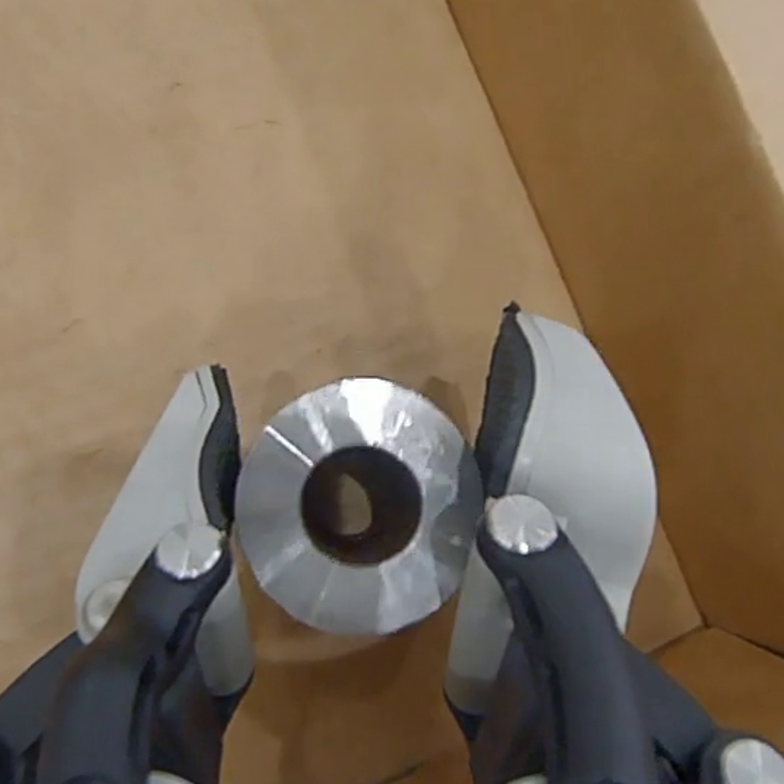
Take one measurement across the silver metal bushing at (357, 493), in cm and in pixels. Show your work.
True size: about 3.9 cm
Endpoints: (335, 635), (376, 377)
Size in pixels = sqrt((376 - 335)^2 + (635 - 377)^2) = 261 px
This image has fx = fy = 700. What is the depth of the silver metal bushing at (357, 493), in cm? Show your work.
Depth = focal length * true size / size in pixels = 700 * 3.9 / 261 = 10.5 cm
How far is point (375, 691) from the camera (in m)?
0.151
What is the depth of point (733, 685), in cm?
13.1
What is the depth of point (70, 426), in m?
0.152
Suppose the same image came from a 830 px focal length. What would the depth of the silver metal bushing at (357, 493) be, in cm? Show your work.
Depth = focal length * true size / size in pixels = 830 * 3.9 / 261 = 12.4 cm
